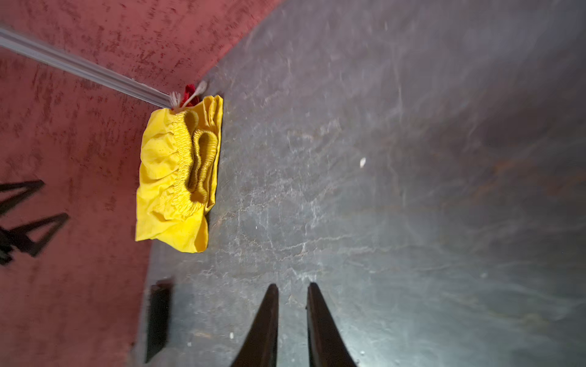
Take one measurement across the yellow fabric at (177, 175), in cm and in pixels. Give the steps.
Actual span ≈ 26.4 cm
Endpoints: (171, 245), (184, 108)
Span in the image = √((184 − 171)² + (245 − 108)²) = 138 px
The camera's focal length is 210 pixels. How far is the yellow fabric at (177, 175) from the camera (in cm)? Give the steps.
Depth = focal length × actual span ÷ span in the image = 210 × 26.4 ÷ 138 = 40.2 cm
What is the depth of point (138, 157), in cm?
67.5
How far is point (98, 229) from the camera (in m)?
0.586
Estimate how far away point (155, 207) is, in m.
0.456
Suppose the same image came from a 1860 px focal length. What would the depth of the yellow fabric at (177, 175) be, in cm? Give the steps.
Depth = focal length × actual span ÷ span in the image = 1860 × 26.4 ÷ 138 = 355.8 cm
